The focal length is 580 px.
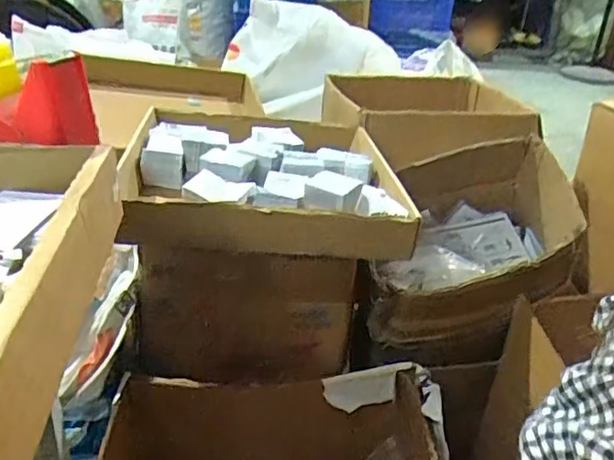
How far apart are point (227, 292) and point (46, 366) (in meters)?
0.542

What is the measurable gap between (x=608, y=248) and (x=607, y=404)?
0.759 metres

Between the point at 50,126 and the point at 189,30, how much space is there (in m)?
2.325

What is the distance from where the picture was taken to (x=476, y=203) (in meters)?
1.061

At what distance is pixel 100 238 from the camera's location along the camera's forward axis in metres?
0.361

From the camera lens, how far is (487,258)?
98.3 centimetres

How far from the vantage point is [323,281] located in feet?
2.739

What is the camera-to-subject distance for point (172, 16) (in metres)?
2.454

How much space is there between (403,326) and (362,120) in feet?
1.207

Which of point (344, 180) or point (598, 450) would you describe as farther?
point (344, 180)

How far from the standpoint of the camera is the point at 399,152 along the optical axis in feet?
3.777

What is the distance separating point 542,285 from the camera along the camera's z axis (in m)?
0.832

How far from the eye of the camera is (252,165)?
2.531 feet

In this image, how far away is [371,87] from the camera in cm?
118.5

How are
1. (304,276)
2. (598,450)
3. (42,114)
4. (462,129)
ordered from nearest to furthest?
(598,450) < (42,114) < (304,276) < (462,129)

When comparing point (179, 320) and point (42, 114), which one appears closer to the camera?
point (42, 114)

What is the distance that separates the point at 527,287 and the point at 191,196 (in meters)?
0.482

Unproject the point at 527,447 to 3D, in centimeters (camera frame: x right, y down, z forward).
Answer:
(12.0, 11.9, 31.9)

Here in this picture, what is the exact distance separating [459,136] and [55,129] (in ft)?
3.211

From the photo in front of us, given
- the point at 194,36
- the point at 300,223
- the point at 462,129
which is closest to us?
the point at 300,223

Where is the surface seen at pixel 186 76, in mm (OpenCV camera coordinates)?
(-262, -334, 1269)

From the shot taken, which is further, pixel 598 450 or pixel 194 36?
pixel 194 36

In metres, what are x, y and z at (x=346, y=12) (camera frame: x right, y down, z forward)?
(0.171, -0.935, 2.507)
